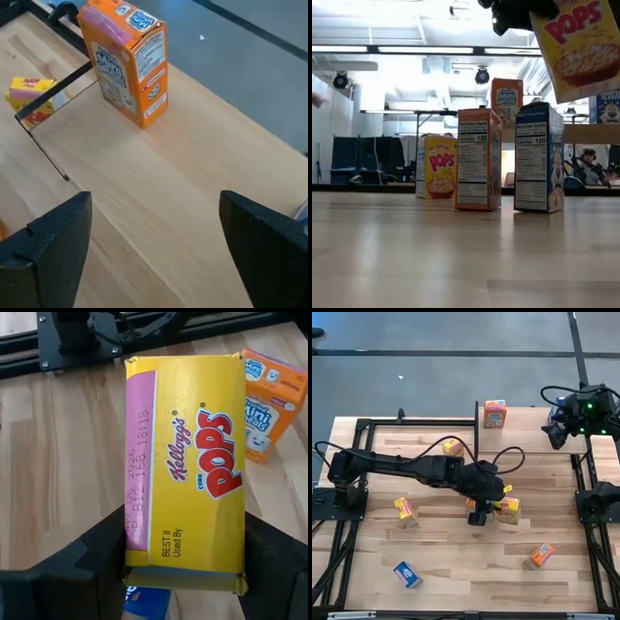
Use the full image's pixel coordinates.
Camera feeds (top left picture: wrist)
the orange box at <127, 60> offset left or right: Left: 1.5 centimeters.
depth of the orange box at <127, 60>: 23.2 centimeters.
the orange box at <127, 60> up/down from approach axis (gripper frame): Up: 4.8 centimeters.
